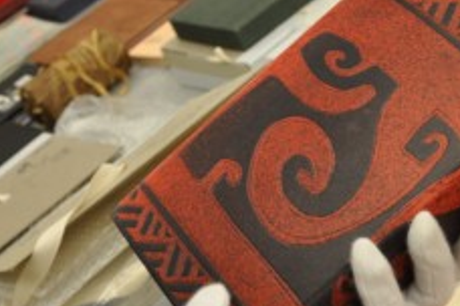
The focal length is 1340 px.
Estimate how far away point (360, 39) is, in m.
0.765
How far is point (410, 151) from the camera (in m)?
0.733
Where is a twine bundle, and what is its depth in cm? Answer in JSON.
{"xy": [77, 75], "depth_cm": 133.9}
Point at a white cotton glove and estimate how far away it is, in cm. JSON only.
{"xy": [424, 284], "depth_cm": 74.2}
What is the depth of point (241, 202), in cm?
75.7
